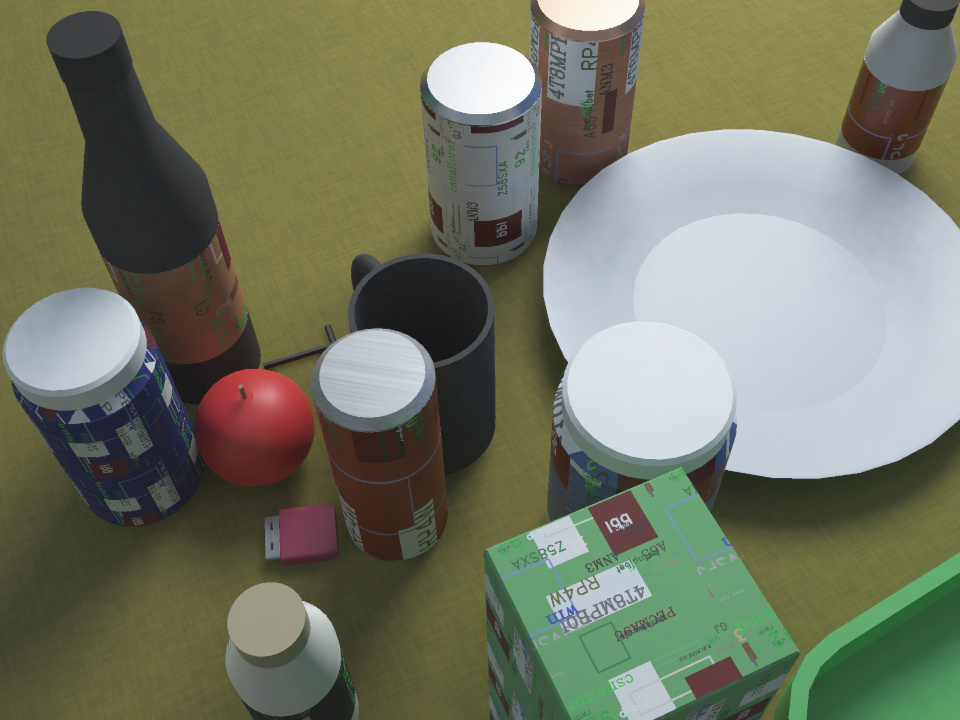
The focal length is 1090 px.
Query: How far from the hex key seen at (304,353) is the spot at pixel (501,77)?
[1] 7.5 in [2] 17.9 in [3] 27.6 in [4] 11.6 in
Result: [1]
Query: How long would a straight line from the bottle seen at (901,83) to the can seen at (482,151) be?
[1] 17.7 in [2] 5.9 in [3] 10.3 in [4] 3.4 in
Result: [3]
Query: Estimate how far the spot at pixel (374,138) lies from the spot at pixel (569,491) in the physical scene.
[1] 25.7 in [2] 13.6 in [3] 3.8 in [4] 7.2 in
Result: [2]
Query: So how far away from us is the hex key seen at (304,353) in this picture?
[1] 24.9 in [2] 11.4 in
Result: [1]
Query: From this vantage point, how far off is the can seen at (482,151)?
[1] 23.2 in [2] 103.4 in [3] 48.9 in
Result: [1]
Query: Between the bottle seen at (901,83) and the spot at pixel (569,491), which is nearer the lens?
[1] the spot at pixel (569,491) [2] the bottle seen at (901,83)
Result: [1]
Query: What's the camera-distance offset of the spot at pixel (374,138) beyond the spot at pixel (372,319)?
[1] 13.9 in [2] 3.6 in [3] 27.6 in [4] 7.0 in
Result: [4]
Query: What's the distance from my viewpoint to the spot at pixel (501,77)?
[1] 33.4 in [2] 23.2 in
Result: [2]
